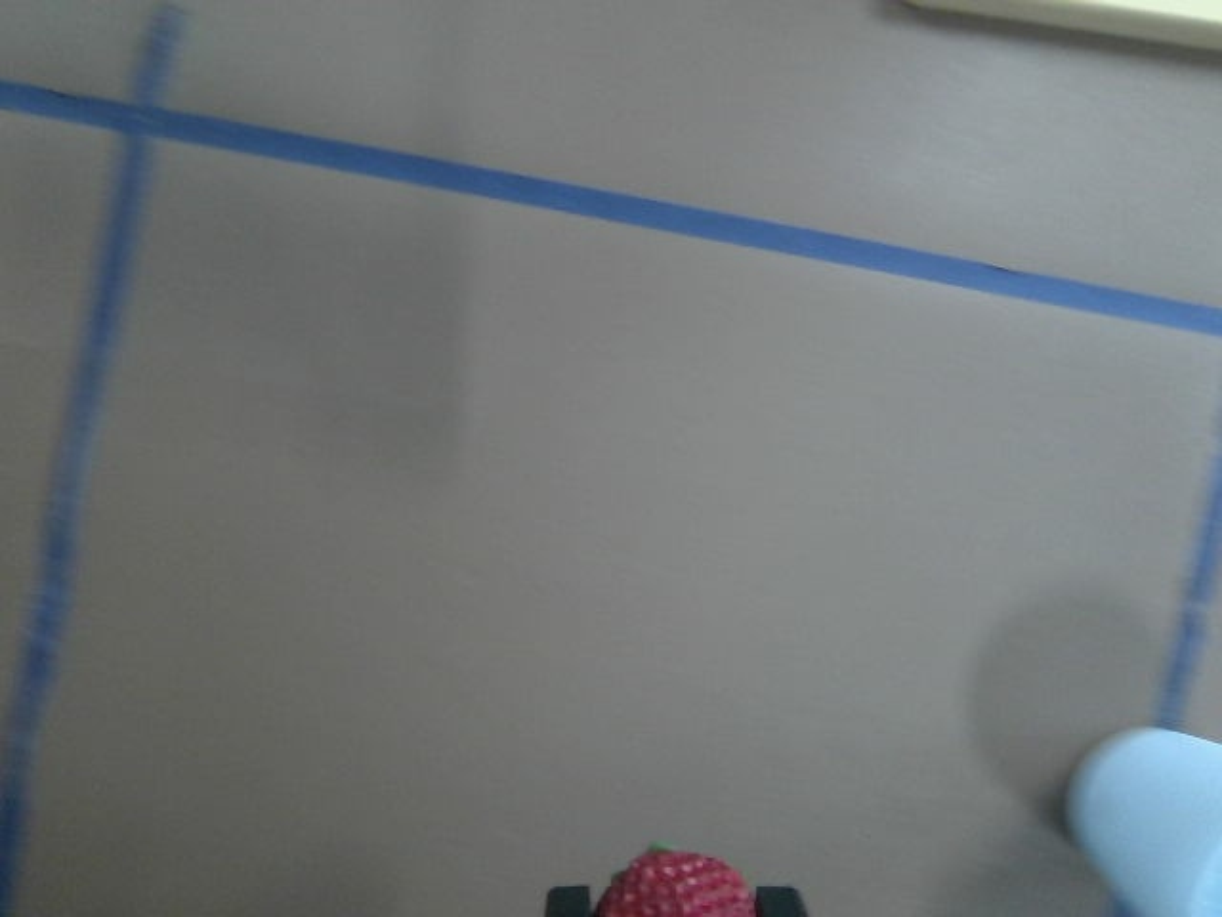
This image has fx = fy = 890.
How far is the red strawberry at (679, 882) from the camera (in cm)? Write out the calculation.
True size ≈ 2.3 cm
Opposite edges: (611, 882), (743, 882)
Size in pixels = 743 - 611 = 132 px
Distance from the camera = focal length * true size / size in pixels = 890 * 2.3 / 132 = 15.5 cm
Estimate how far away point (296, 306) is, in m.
0.300
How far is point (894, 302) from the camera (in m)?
0.310
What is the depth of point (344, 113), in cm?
29.8
